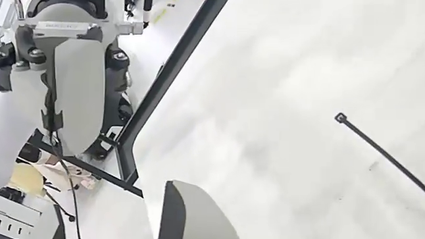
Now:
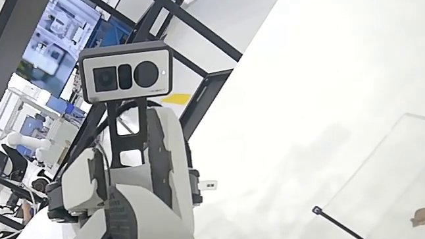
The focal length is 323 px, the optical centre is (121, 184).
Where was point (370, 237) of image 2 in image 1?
[395, 152]
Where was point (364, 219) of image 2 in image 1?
[392, 131]
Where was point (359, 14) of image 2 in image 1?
out of view
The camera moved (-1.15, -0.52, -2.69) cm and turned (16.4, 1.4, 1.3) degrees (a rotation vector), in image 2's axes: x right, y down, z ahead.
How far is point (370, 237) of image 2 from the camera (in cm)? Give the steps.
Match in image 1: (395, 152)
Lens distortion: too large to triangulate
Depth ≈ 21.3 cm
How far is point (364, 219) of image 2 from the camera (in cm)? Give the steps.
Match in image 1: (392, 131)
Lens distortion: too large to triangulate
Depth ≈ 22.2 cm
